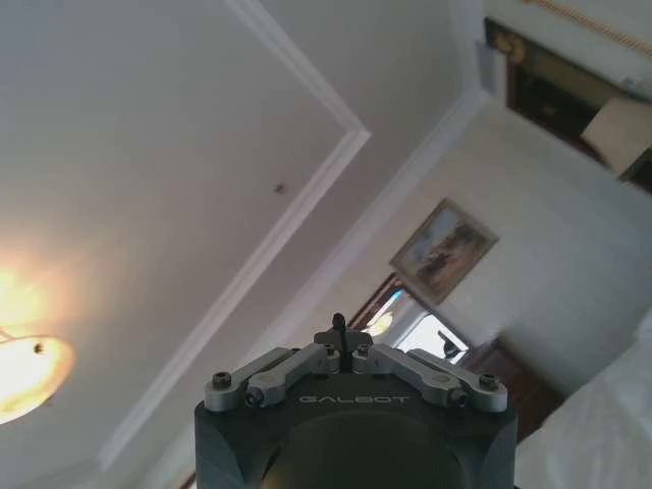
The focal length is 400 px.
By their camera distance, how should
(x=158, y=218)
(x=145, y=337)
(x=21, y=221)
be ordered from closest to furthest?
(x=21, y=221) → (x=158, y=218) → (x=145, y=337)

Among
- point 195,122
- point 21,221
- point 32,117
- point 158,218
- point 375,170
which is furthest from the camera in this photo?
point 375,170

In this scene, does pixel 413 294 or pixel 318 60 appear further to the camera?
pixel 413 294

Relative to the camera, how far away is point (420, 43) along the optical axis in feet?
8.823

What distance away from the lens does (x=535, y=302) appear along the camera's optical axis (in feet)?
10.660

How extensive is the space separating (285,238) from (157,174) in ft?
4.208

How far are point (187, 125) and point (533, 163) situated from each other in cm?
282.6

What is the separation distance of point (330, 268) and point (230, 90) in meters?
2.290

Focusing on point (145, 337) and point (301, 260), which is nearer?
point (145, 337)

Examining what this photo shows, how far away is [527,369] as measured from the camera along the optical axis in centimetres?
281.5

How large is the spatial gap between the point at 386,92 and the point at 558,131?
1526mm

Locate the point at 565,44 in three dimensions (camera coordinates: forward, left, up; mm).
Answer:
(2191, -1355, 1129)

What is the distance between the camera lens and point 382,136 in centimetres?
316.0

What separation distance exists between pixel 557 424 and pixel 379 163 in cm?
246.5

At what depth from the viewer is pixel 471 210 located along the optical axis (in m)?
3.546

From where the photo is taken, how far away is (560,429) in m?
1.307

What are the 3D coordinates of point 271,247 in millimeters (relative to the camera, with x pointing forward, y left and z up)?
(3221, 400, 6)

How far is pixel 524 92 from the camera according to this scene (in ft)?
10.525

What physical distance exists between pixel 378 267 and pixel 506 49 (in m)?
2.055

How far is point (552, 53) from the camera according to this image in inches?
91.74

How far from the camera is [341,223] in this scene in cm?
367.9

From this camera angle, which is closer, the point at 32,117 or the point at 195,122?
the point at 32,117

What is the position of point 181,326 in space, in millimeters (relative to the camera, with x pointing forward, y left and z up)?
(3194, 1116, -632)
